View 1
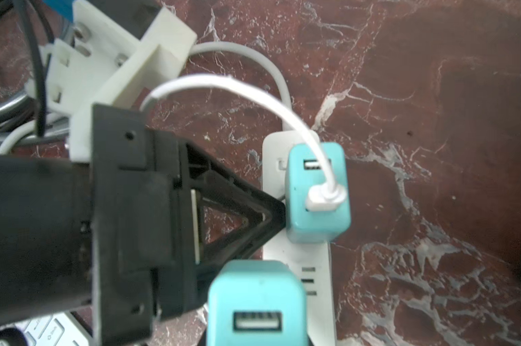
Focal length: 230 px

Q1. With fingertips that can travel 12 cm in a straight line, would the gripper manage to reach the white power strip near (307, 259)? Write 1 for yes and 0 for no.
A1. 1

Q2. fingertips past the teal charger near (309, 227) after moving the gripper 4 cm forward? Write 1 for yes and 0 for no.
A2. 1

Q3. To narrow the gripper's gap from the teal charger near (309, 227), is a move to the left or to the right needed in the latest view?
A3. right

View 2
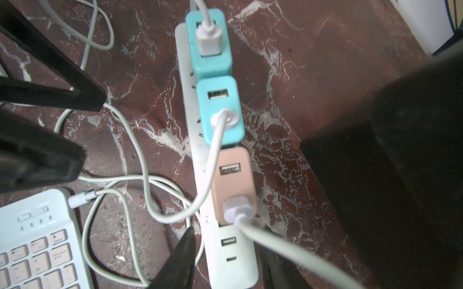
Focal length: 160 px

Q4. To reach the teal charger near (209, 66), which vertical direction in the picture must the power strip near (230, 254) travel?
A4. up

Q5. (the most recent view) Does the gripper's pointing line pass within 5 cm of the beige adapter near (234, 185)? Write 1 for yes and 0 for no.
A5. 1

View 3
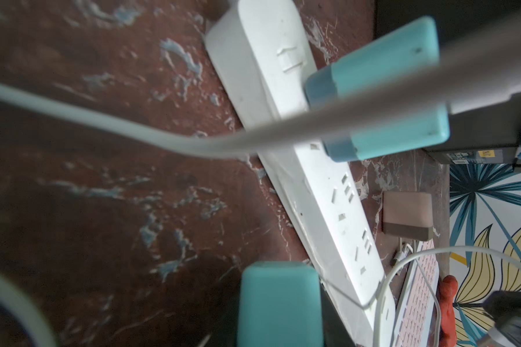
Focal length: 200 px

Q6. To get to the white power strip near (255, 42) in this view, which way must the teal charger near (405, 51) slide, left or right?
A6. left

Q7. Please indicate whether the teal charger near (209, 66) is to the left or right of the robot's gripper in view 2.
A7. left

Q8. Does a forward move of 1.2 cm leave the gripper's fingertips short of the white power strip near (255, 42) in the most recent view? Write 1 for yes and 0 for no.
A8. 1

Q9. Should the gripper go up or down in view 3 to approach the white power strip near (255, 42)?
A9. up

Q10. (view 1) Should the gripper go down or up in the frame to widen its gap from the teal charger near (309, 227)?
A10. down

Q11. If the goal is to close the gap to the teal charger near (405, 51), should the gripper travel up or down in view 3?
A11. up

